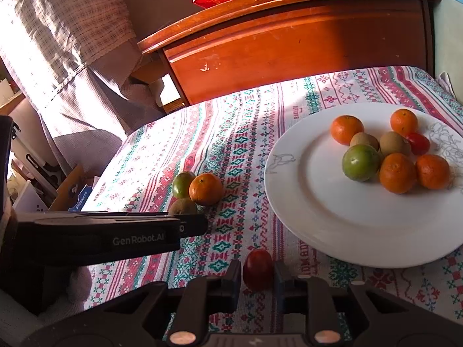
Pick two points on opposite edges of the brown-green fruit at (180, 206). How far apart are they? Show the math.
Real span ~ 2.5 cm
Opposite edges: (170, 207), (196, 205)
Apparent span = sqrt((196 - 170)**2 + (207 - 205)**2) = 26 px
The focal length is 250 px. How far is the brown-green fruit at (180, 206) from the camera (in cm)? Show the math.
Depth = focal length * real span / apparent span = 250 * 2.5 / 26 = 24.0 cm
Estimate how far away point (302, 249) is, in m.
0.174
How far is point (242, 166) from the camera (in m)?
0.261
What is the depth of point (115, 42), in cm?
45.1
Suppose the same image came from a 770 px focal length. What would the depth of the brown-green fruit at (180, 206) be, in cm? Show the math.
Depth = focal length * real span / apparent span = 770 * 2.5 / 26 = 74.0 cm
